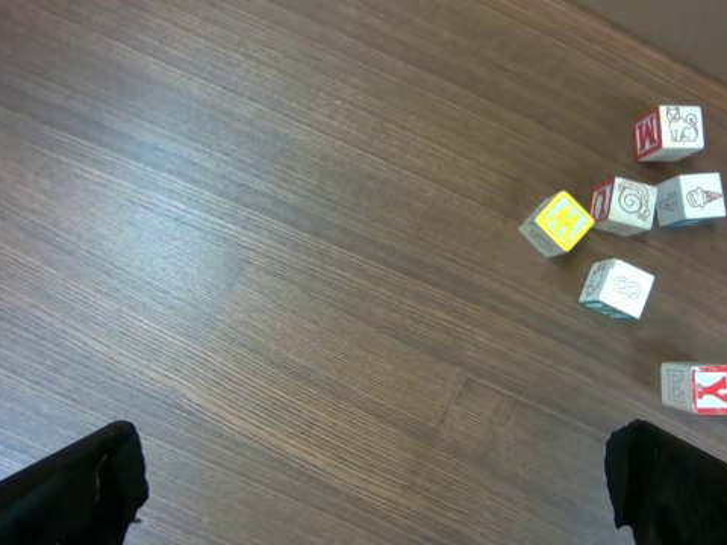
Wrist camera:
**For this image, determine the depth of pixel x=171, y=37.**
about 13.6 inches

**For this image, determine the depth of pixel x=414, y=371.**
about 12.8 inches

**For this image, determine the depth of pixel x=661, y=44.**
about 14.0 inches

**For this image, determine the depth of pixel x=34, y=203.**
about 12.9 inches

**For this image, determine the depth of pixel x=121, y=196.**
about 13.0 inches

